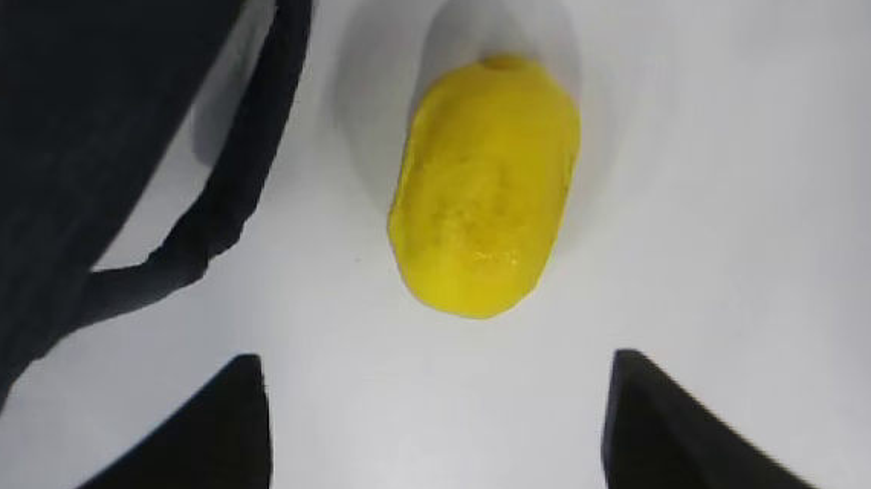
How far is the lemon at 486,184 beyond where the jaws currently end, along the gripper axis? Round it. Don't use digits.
nine centimetres

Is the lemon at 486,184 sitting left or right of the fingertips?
right

